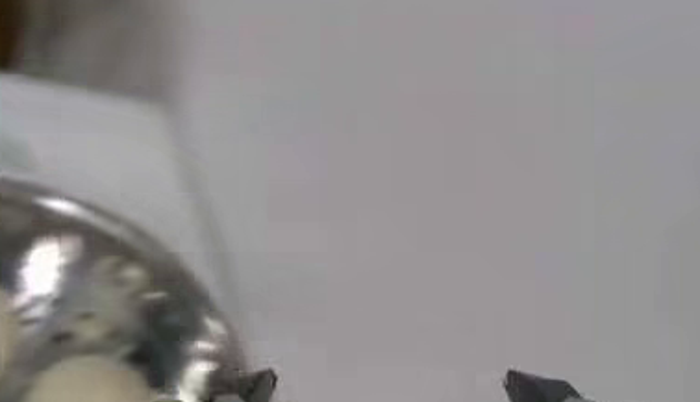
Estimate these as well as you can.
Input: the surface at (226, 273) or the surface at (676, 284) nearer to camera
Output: The surface at (676, 284).
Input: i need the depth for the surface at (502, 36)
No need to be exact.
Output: 43 cm.
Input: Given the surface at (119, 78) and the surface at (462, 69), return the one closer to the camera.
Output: The surface at (462, 69).
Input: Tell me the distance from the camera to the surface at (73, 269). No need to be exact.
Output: 41 cm.
